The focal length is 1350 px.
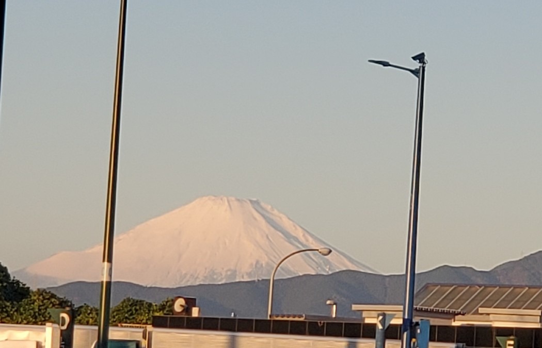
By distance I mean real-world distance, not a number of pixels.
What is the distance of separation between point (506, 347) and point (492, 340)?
5.90 m

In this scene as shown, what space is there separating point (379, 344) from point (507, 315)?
2101cm

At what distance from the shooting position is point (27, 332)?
43.7m

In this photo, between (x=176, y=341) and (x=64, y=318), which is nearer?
(x=64, y=318)

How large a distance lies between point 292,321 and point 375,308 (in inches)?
329

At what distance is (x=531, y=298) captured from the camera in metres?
59.1

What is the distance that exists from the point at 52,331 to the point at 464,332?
1240cm

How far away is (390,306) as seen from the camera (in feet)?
164

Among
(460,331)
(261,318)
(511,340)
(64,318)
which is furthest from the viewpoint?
(261,318)

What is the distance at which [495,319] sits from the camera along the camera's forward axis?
48.3 meters

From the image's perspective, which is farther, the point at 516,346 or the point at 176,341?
the point at 176,341

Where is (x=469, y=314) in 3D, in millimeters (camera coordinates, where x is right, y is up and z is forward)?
(8285, -5861, 56219)

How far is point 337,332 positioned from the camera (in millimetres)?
43188

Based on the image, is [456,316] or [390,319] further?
[456,316]

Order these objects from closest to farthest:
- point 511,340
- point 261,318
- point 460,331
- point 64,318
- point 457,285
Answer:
point 64,318 → point 511,340 → point 460,331 → point 261,318 → point 457,285

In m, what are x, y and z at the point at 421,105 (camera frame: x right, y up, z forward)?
(3.40, 1.54, 30.44)

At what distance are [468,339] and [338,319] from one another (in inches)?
896

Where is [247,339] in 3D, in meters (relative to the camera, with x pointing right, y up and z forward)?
(-0.78, -5.53, 44.97)

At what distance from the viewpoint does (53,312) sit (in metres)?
27.9

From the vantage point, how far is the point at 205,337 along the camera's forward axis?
46.2 m

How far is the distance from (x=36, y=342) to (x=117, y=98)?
20038mm

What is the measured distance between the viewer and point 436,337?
40781mm

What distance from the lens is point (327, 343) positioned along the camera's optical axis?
43.0 m
